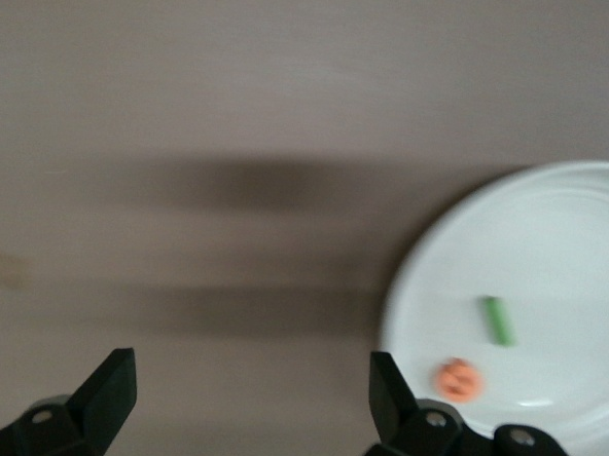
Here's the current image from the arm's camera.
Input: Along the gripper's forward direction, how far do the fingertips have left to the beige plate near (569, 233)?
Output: About 0.066 meters.
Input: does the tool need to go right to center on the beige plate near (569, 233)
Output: yes
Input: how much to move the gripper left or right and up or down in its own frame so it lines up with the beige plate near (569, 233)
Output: Right 0.176 meters, then up 0.042 meters.
